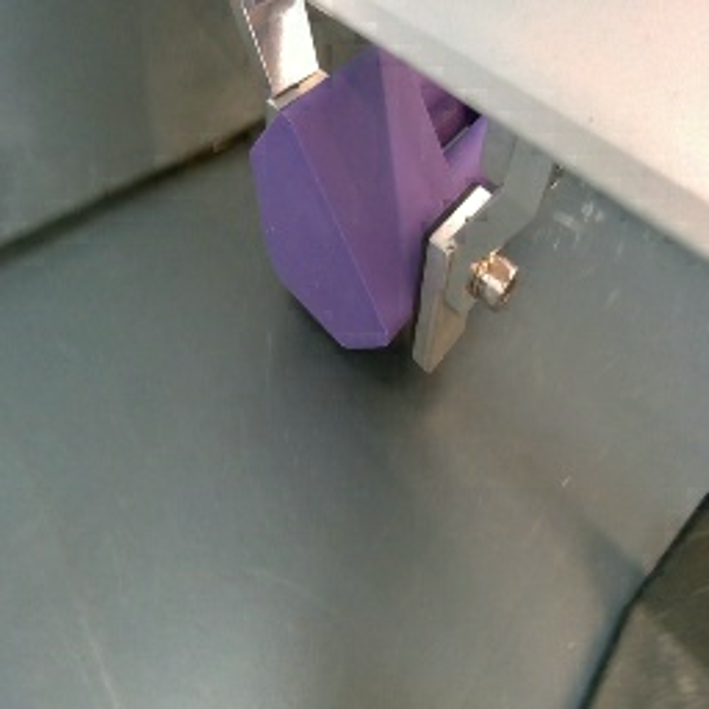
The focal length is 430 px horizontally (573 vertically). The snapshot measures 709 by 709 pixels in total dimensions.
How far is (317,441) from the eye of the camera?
13.2 centimetres

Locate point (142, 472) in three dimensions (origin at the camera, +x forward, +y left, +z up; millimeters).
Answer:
(125, 59, -26)

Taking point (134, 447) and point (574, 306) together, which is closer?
point (134, 447)

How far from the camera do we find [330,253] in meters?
0.129

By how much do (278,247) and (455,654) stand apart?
0.349 ft

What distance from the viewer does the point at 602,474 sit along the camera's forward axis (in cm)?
13.0

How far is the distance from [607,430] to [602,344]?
30 mm

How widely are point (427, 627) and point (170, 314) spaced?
4.57 inches

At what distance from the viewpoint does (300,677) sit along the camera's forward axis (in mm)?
101

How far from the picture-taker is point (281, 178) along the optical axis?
0.131m

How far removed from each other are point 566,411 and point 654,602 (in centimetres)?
4.9

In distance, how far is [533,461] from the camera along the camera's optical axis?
0.132m

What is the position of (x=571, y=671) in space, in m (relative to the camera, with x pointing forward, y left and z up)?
(0.103, -0.054, -0.057)

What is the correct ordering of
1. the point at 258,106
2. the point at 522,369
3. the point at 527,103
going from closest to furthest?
the point at 527,103
the point at 522,369
the point at 258,106

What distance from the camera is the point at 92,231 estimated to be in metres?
0.179

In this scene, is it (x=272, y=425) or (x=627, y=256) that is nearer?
(x=272, y=425)

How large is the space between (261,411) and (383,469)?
41 millimetres

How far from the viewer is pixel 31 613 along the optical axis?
10.5 centimetres

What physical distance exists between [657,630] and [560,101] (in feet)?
0.315

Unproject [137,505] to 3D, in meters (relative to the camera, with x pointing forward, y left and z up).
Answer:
(0.120, 0.059, -0.032)

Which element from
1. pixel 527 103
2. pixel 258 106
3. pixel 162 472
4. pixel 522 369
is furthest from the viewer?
pixel 258 106

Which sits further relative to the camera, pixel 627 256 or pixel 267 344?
pixel 627 256

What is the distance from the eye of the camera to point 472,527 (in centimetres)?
12.0
